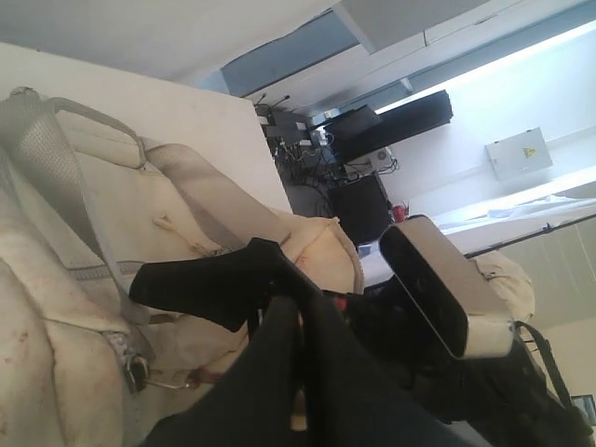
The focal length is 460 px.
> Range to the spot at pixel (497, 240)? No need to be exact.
2791 mm
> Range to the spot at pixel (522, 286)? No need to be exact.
2788 mm
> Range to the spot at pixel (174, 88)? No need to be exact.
563 mm
